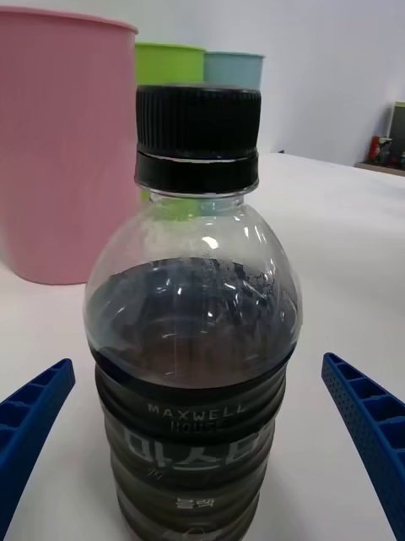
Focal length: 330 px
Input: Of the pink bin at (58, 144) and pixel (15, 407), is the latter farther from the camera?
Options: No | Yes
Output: No
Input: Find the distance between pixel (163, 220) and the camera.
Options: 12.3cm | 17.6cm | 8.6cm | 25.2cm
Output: 8.6cm
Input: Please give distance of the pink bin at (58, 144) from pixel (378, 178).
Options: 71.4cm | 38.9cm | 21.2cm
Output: 71.4cm
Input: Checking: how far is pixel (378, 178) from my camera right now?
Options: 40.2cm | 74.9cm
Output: 74.9cm
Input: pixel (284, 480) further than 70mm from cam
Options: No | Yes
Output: Yes
